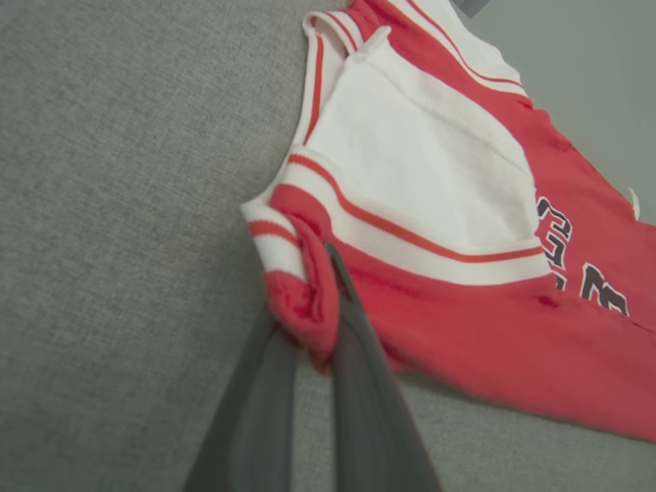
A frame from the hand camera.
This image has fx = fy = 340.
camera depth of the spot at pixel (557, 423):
186 millimetres
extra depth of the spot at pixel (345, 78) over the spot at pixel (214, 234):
46 millimetres
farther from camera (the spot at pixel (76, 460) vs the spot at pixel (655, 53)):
The spot at pixel (655, 53)
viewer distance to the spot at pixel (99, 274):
88 millimetres
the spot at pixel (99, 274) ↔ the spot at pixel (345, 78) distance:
129 millimetres
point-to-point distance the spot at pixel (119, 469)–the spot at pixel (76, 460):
11 millimetres
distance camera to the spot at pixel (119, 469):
85 millimetres
